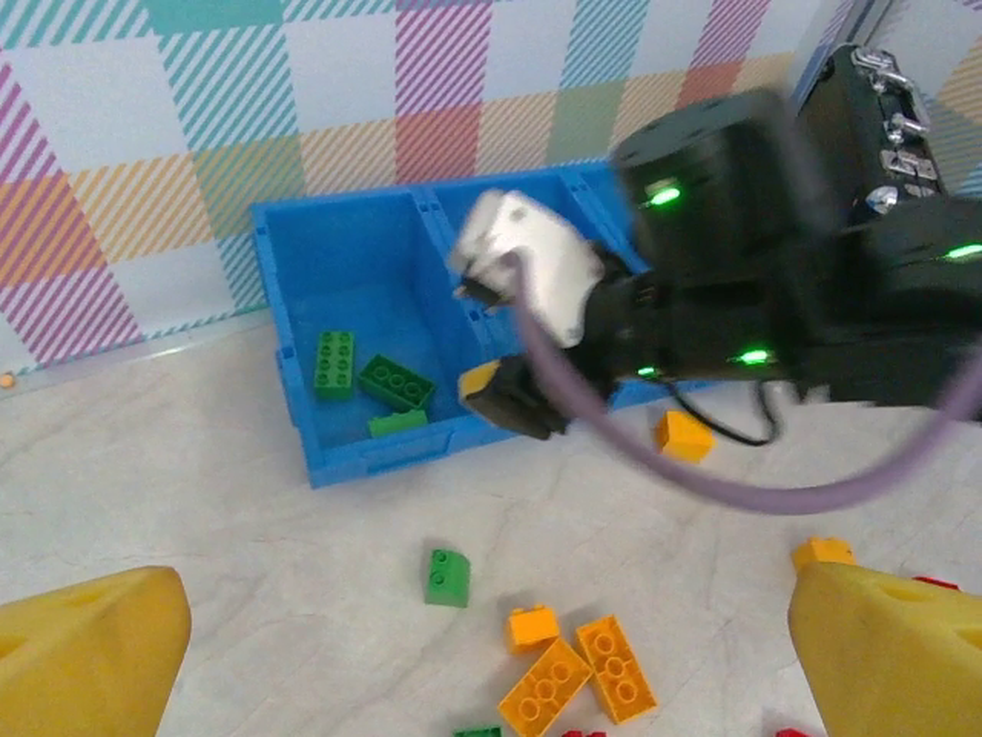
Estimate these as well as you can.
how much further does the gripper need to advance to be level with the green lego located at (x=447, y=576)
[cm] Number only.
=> 25.2
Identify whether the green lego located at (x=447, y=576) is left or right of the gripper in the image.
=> left
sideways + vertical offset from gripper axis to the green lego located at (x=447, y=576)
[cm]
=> left 2.5, then down 24.6
